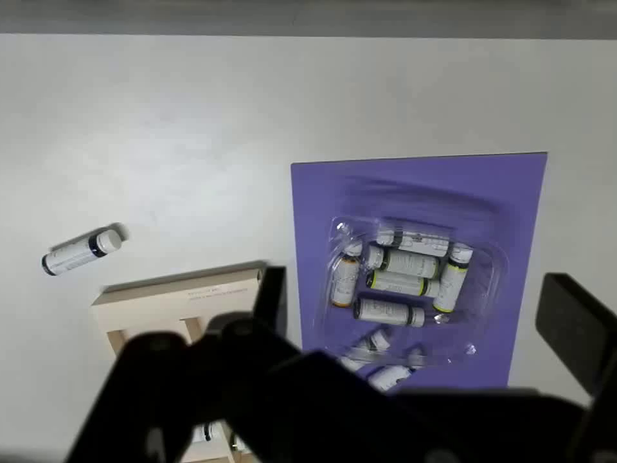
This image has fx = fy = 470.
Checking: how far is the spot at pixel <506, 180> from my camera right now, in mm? 481 mm
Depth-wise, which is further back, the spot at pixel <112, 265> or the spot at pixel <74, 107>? The spot at pixel <112, 265>
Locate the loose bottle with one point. <81, 251>
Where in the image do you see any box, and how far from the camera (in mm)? <170, 305>, 507 mm
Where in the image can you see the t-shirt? I'd need a view that shows the t-shirt, and this one doesn't.
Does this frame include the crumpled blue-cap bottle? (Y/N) N
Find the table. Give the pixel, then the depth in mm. <170, 128>, 452 mm
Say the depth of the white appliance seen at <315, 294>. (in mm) This image doesn't seem to have a white appliance in it.
